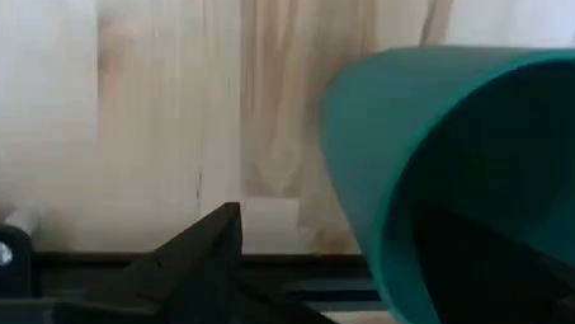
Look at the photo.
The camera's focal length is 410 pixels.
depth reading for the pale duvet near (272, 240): not in the image
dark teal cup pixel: (502, 156)
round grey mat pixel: not visible
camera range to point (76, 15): 16.9 centimetres
